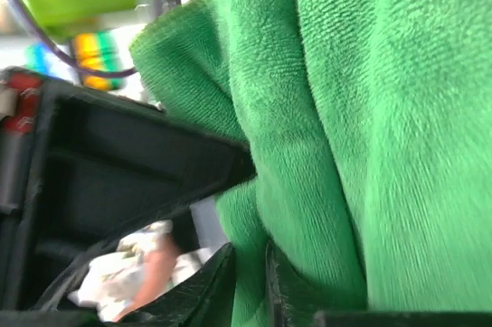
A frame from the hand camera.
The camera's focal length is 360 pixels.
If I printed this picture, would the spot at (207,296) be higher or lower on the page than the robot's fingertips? Lower.
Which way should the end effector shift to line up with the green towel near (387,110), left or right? Right.
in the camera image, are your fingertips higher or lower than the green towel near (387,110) Lower.
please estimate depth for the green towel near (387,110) About 0.079 meters.
